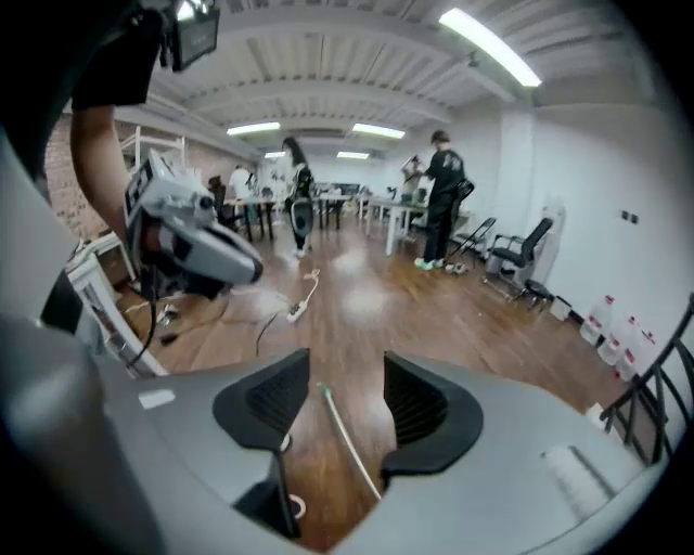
The surface at <285, 245> and the surface at <337, 295> differ in depth, and the closer of them is the surface at <337, 295>.
Measured from the camera, the surface at <348, 254> sits behind the surface at <333, 425> by 1.81 meters.
The actual distance between the surface at <285, 245> and the surface at <261, 300> is close to 1.55 meters.
The surface at <331, 235> lies at roughly 3.25 meters from the camera.
Measured from the camera, the surface at <261, 300> is 1.32 meters away.
